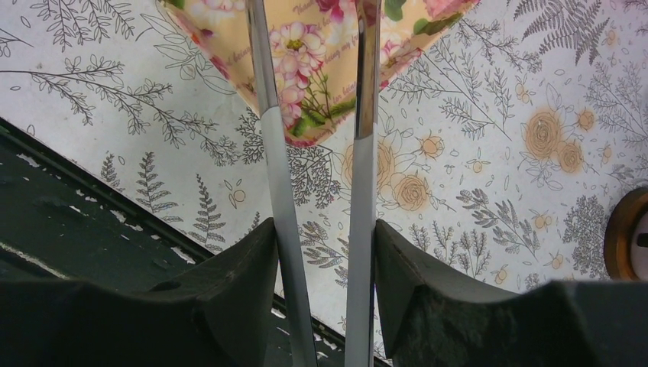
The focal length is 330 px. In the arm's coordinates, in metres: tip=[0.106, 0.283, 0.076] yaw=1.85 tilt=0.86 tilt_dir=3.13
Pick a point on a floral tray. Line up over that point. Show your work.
Floral tray: at (313, 24)
Going straight down, the gripper lands at: (291, 208)
Error right in the image ≈ 0.014 m
Error up in the image ≈ 0.118 m
Image right, in the arm's axes = (cos(yaw), sin(yaw)) = (cos(1.85), sin(1.85)) = (-0.276, 0.961)
Image up, in the arm's axes = (-sin(yaw), cos(yaw)) = (-0.961, -0.276)
Move = error right · image right + error up · image up = 0.014 · (-0.276, 0.961) + 0.118 · (-0.961, -0.276) = (-0.117, -0.019) m
Goal = tip + move = (0.106, 0.283) + (-0.117, -0.019) = (-0.011, 0.264) m
Distance to move = √((-0.117)² + (-0.019)²) = 0.119 m
Lined up before moving (within 0.02 m)? 0.119 ≥ 0.02, so no
